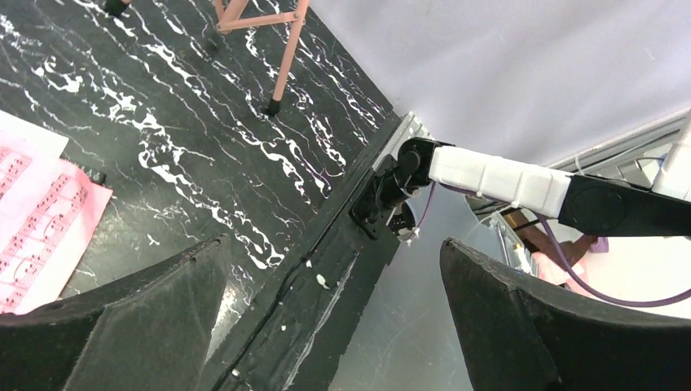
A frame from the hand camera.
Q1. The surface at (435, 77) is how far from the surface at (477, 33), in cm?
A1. 12.1

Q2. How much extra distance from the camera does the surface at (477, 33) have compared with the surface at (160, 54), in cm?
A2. 21.3

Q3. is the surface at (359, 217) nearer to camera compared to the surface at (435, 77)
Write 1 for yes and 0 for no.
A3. 1

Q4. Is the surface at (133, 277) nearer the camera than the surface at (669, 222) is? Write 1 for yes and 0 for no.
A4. 1

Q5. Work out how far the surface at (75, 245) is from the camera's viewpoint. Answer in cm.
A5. 31.7

